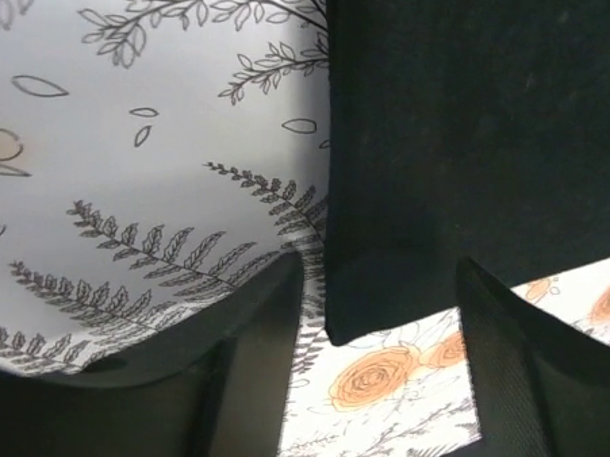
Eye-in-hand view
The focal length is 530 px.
[request] to reach the black cloth at (x=578, y=56) do the jaws go right?
[reply] Yes.
[request] How much more forward travel do the fingers need to be level with the black cloth at (x=578, y=56)? A rough figure will do.
[reply] 3 centimetres.
